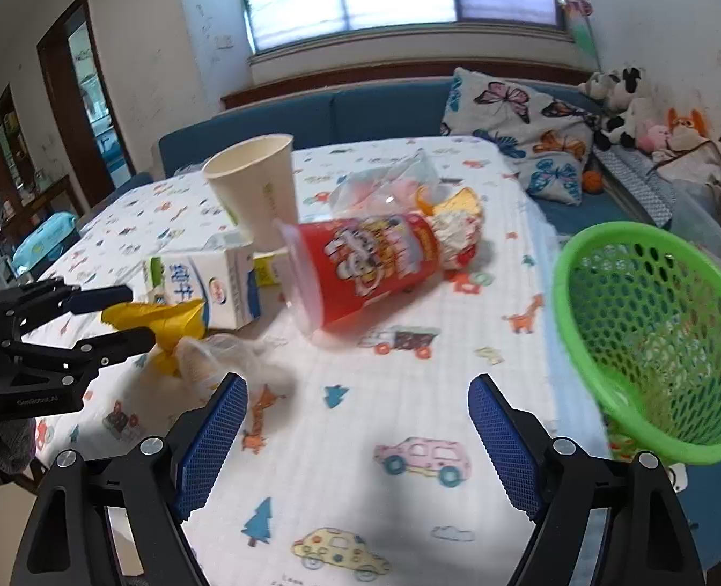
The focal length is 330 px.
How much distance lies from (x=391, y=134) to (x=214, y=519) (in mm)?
1352

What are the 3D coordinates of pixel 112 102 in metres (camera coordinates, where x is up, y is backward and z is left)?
(1.243, -1.422, 1.620)

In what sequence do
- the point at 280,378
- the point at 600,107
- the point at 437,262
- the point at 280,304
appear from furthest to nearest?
the point at 600,107 → the point at 280,304 → the point at 437,262 → the point at 280,378

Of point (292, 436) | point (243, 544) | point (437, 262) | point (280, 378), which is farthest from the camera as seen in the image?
point (437, 262)

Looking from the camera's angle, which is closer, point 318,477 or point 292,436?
point 318,477

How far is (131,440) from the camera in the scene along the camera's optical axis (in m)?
0.19

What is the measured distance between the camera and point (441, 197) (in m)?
0.39

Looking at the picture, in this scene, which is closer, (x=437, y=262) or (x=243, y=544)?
(x=243, y=544)

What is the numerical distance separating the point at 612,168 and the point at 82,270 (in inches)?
60.01

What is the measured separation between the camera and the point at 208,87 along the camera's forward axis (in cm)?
141.0

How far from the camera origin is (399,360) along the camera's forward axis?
222 millimetres

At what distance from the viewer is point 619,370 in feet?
1.21

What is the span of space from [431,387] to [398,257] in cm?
9.2

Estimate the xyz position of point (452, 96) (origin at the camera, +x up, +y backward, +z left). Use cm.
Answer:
(73.6, -105.3, -34.8)

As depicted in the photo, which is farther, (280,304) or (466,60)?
(466,60)

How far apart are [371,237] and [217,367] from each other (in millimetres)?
132

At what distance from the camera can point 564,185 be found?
903 mm

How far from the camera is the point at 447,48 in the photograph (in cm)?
147.7

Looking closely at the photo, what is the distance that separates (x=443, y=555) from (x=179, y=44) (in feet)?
6.79

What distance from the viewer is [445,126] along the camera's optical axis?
3.631 ft

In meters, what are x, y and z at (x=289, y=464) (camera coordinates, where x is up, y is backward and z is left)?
(-0.102, -0.174, 0.042)

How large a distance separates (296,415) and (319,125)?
4.435 feet

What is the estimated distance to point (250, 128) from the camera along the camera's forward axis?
135.0 centimetres
